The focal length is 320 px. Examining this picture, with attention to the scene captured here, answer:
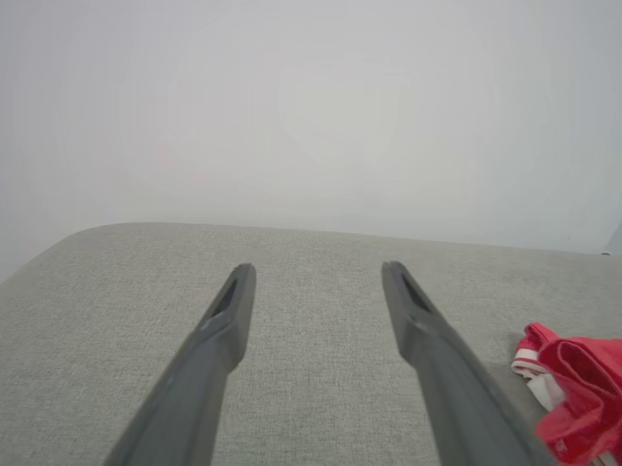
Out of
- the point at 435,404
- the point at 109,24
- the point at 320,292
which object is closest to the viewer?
the point at 435,404

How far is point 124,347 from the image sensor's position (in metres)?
0.263

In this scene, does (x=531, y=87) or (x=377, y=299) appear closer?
(x=377, y=299)

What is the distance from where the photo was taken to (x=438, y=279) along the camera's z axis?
0.336m

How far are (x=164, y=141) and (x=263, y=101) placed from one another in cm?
18.3

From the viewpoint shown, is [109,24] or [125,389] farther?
[109,24]

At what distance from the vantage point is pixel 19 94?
48.8 centimetres

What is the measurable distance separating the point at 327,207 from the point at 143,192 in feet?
1.121

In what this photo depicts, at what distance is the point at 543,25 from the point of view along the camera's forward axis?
0.471m

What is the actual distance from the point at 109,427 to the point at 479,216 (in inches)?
26.39

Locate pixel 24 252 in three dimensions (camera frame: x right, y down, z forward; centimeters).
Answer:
(-57.1, 4.0, 63.2)

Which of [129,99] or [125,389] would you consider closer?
[125,389]

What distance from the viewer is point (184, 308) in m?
0.299

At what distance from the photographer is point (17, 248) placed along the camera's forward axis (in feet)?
2.059

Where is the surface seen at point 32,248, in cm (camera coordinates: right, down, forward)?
(-55.1, 3.2, 62.9)

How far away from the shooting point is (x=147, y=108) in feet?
1.701

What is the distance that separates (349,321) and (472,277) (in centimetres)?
15.4

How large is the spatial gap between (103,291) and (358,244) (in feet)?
0.928

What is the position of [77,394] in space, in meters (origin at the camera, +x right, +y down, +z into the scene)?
(-0.167, 0.116, 0.229)

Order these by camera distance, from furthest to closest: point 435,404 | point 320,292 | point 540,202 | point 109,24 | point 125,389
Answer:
1. point 540,202
2. point 109,24
3. point 320,292
4. point 125,389
5. point 435,404

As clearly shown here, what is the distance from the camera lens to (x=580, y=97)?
0.534 m

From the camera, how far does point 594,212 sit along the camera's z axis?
2.154ft

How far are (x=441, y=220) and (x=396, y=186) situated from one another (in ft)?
0.420
